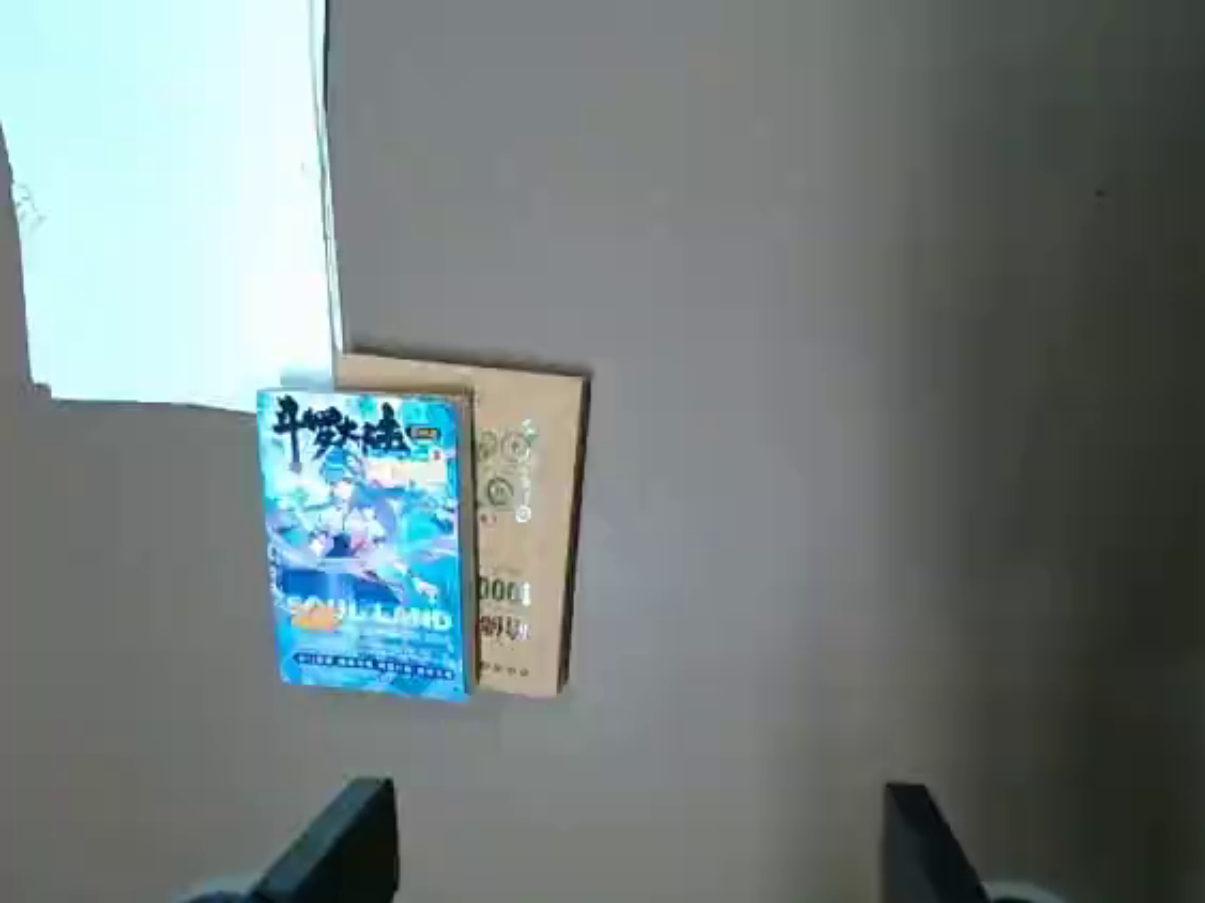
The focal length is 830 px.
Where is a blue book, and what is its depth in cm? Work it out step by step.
Position in the image: (367, 546)
Edge pixels: (364, 392), (364, 690)
Size in the image = 690 − 392 = 298 px
True size ≈ 21.2 cm
Distance = focal length × true size ÷ size in the image = 830 × 21.2 ÷ 298 = 59.0 cm
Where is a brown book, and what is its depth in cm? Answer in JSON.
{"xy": [525, 525], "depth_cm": 57.6}
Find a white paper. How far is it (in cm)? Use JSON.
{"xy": [174, 193], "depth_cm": 55.2}
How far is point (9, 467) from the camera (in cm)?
60.9
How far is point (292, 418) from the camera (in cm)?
55.1
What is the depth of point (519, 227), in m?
0.543
